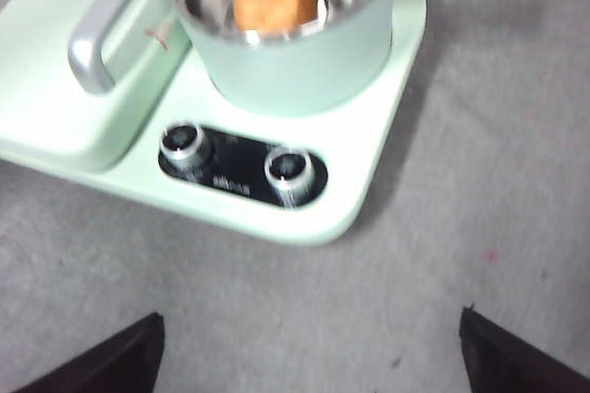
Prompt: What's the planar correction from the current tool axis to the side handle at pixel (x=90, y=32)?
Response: Left 155 millimetres, up 70 millimetres.

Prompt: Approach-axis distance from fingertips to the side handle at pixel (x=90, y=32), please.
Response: About 250 millimetres.

